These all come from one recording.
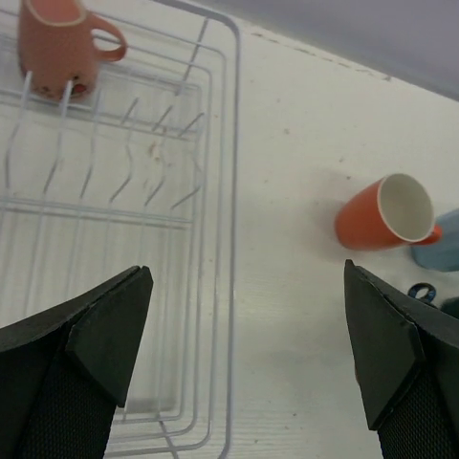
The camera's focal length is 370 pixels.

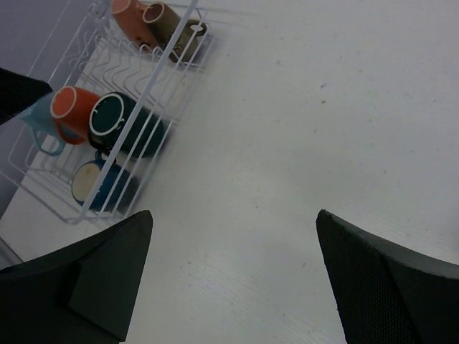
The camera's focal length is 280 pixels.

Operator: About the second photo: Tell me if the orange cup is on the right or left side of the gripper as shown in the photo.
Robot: left
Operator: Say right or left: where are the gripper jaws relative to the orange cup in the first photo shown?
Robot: left
